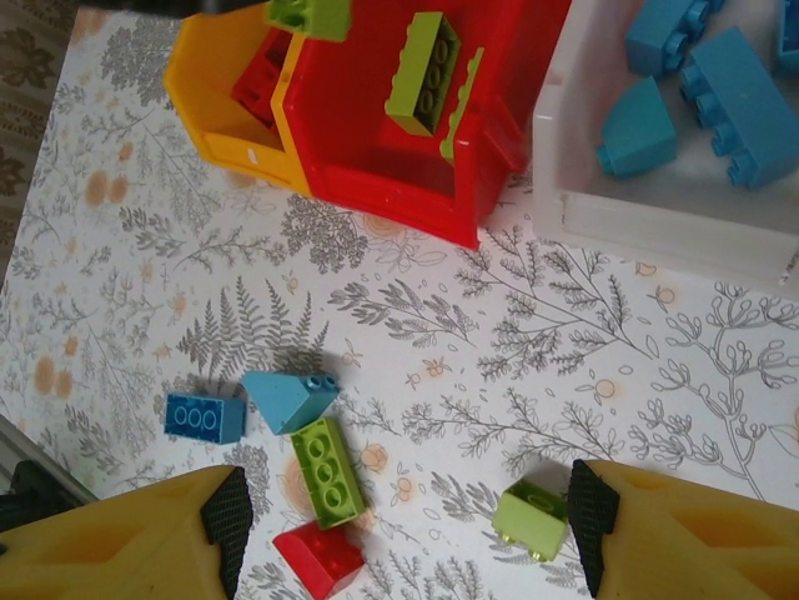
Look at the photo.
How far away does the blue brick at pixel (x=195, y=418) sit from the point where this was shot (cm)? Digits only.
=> 36.3
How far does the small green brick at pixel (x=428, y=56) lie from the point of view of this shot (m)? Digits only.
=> 0.282
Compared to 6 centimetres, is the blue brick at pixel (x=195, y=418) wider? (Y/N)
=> N.
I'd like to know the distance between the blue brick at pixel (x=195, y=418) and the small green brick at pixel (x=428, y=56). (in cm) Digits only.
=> 29.7
